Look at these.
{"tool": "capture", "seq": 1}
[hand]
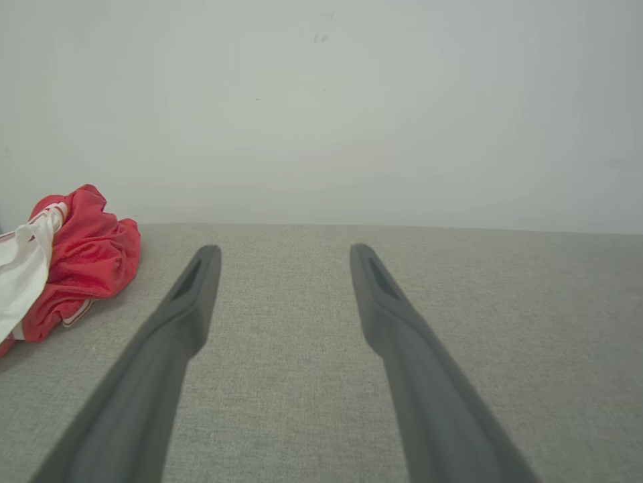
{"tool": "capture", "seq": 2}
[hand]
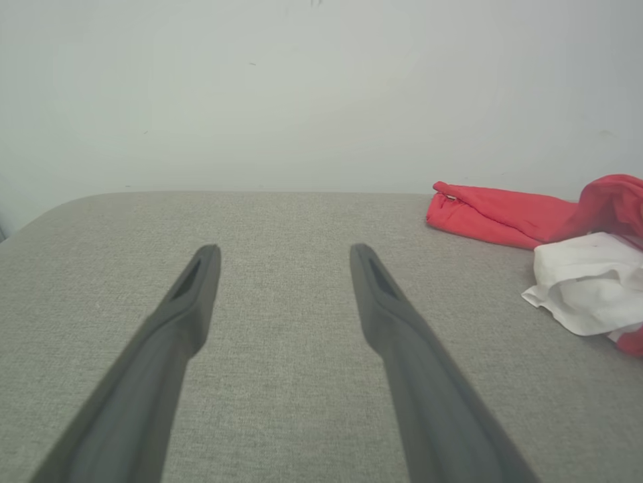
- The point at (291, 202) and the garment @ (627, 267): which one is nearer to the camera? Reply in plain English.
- The nearer one is the garment @ (627, 267).
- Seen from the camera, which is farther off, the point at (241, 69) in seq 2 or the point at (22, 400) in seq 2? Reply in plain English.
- That would be the point at (241, 69) in seq 2.
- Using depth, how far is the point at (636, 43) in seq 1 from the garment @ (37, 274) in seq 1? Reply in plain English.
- Best guess: 86.5 centimeters.
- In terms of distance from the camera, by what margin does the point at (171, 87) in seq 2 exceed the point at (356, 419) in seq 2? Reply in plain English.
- My estimate is 34.8 centimeters.
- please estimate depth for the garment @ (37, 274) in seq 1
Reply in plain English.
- About 25.3 centimeters.
